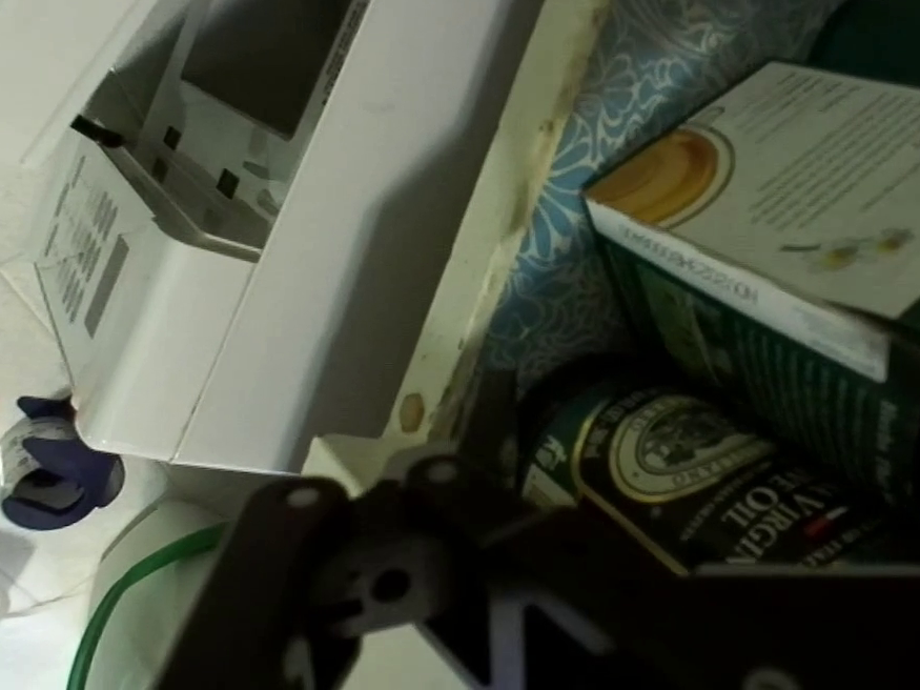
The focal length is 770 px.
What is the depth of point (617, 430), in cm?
19.8
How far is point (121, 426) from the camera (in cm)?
26.0
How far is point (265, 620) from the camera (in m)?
0.085
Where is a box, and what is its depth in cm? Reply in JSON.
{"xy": [857, 228], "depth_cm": 16.0}
